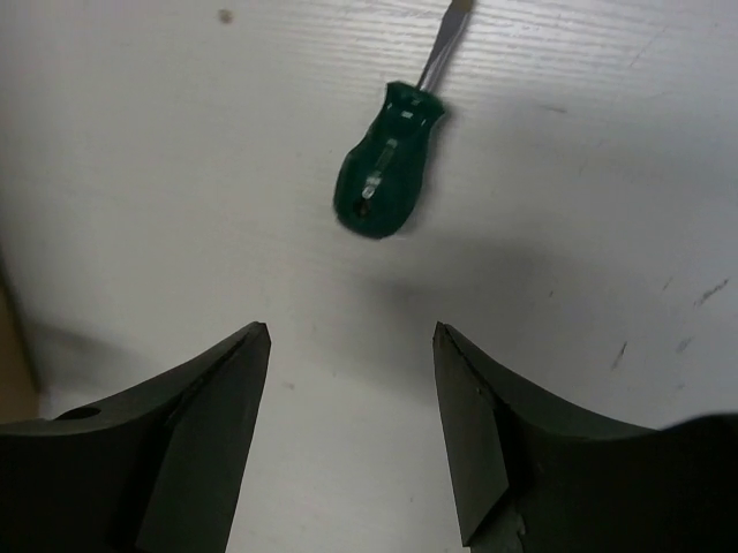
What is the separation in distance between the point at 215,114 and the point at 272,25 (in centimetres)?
4.9

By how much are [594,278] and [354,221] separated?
10.5cm

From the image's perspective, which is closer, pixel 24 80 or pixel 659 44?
pixel 659 44

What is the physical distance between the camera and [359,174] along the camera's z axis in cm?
17.6

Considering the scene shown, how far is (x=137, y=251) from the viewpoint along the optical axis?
0.26 meters

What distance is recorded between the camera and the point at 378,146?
171 mm

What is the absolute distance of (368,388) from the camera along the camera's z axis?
0.814 ft

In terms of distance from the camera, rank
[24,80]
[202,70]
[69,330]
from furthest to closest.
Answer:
[69,330] > [24,80] > [202,70]

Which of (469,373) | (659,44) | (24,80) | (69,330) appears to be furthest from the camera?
(69,330)

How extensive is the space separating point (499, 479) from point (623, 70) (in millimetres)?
156

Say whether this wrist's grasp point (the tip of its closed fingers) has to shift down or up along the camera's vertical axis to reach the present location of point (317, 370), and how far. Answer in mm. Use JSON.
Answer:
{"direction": "down", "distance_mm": 32}

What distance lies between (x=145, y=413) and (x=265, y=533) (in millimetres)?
298

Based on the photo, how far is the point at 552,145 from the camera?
7.01 inches

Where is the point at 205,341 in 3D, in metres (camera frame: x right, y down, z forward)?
(-0.098, 0.035, 0.270)

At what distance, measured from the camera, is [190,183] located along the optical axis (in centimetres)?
23.2

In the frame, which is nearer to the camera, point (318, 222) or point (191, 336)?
point (318, 222)

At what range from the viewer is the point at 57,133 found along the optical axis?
24.4cm

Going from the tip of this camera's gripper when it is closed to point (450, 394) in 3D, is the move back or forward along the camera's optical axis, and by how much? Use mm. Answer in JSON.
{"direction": "back", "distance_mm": 26}

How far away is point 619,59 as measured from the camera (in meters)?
0.16

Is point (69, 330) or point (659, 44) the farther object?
point (69, 330)

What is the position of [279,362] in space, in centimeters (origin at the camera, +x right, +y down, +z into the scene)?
(-5.2, 4.5, 26.0)

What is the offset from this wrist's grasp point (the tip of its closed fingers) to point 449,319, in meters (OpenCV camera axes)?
(0.045, 0.001, 0.070)

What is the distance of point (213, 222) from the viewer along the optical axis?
23.7 cm

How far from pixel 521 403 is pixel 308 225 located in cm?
15.8

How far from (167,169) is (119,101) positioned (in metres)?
0.04

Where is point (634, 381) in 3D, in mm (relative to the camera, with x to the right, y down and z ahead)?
(121, 45, 204)

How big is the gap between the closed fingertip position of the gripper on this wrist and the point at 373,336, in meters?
0.09
